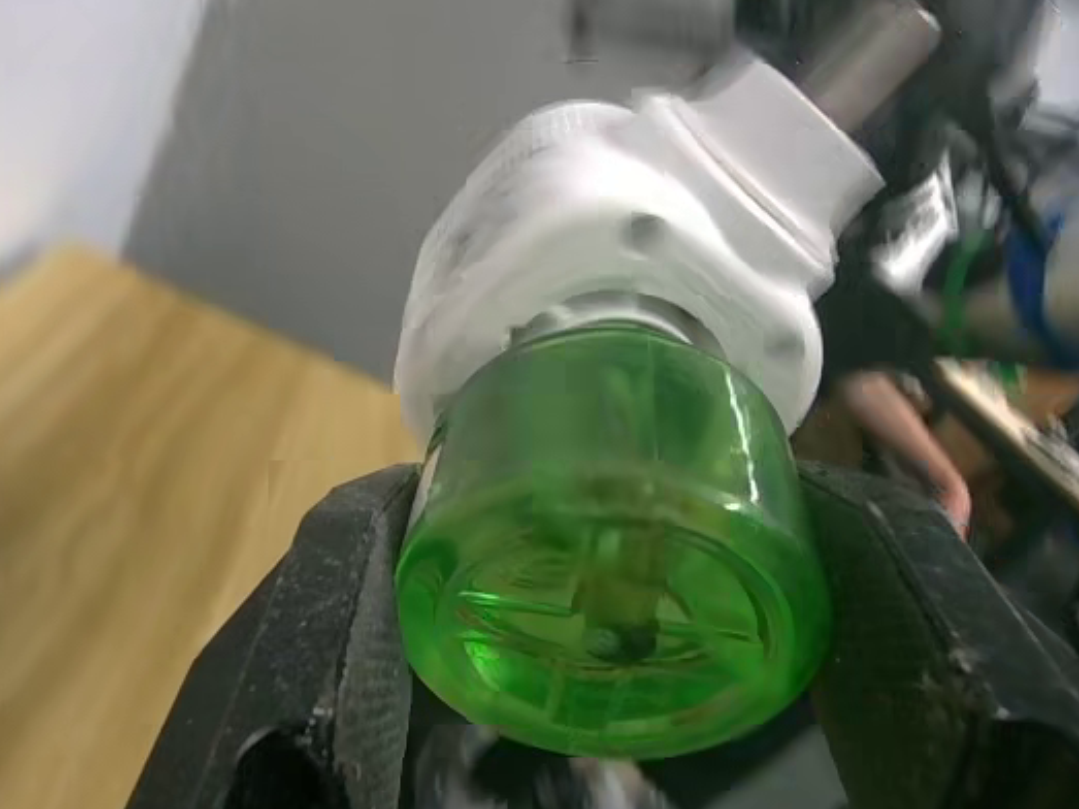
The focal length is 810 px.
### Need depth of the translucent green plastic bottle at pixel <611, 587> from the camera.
Looks like 7.9 centimeters.

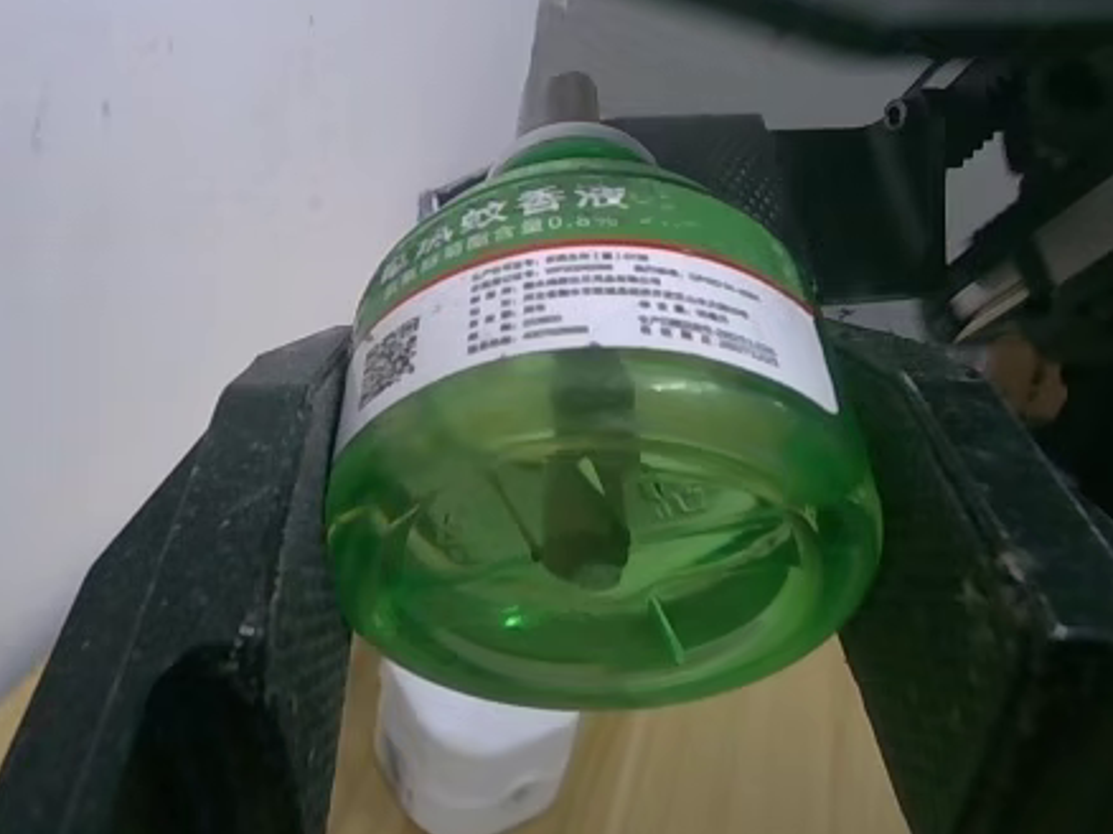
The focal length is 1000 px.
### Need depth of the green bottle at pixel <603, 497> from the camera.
Looks like 7.0 centimeters.

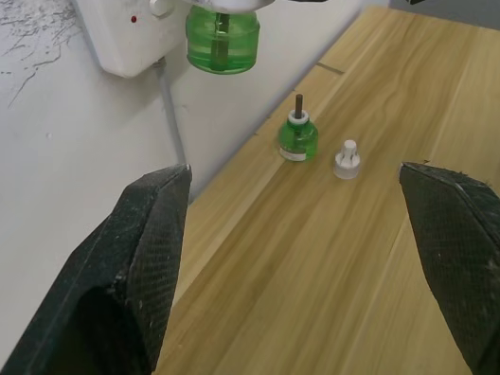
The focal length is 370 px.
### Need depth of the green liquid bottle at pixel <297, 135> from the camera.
Looks like 38.8 centimeters.

